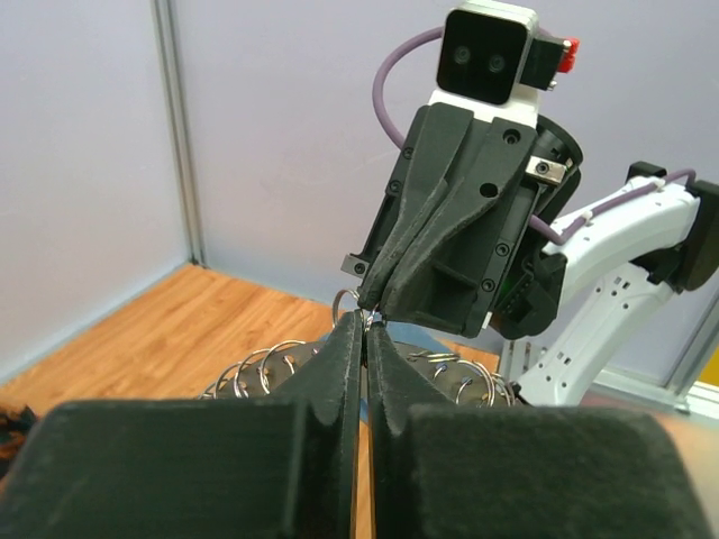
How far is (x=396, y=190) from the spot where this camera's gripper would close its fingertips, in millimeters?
92

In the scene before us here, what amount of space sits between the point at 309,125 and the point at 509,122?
2.165 ft

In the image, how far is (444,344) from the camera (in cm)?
83.4

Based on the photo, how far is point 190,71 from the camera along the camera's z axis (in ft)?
2.746

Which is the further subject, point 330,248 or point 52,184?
point 330,248

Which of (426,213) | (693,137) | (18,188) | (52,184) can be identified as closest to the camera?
(426,213)

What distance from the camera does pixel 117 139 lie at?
0.782 meters

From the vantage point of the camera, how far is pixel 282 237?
945 millimetres

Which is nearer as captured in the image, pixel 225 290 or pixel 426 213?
pixel 426 213

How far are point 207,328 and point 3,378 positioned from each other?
0.310 metres

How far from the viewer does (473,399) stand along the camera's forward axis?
2.175 ft

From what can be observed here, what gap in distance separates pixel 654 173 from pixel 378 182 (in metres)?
0.466

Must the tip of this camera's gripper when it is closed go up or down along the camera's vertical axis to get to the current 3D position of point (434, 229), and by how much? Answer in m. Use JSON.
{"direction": "up", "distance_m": 0.035}

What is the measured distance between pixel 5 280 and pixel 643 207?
847 mm

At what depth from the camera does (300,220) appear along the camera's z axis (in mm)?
909

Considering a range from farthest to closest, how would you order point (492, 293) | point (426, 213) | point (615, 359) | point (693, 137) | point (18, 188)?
1. point (615, 359)
2. point (18, 188)
3. point (693, 137)
4. point (492, 293)
5. point (426, 213)

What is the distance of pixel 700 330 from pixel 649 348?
0.084 meters

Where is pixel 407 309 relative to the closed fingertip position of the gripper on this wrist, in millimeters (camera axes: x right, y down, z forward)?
(15, -6, 3)

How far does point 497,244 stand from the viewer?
20.4 cm

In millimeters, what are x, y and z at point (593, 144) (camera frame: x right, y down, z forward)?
(335, -191, 642)

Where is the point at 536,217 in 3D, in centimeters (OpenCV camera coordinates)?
(11.3, -3.7, 29.2)

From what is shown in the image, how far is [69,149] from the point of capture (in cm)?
70.4

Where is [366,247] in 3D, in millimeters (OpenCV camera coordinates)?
(0, -14, 232)

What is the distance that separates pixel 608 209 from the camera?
0.394m

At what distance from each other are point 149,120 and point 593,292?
2.691ft

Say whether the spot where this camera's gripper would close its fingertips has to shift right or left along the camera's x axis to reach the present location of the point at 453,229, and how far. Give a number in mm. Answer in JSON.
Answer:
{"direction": "right", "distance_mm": 34}

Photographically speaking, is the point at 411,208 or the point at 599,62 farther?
the point at 599,62
